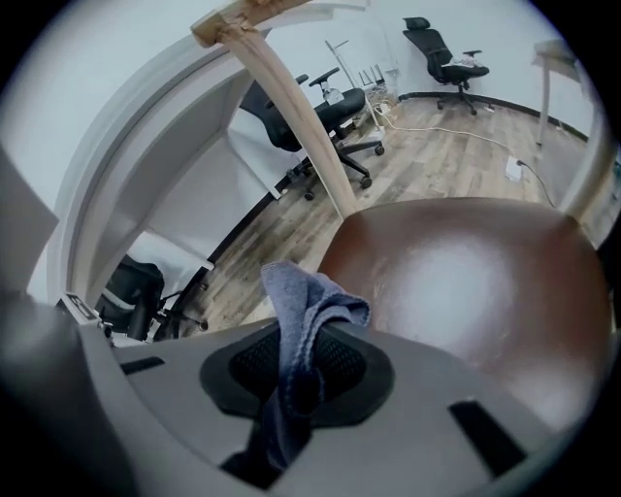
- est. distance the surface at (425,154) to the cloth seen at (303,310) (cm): 115.0
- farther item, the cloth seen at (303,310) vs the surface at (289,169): surface at (289,169)
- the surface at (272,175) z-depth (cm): 120.2
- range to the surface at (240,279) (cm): 96.1
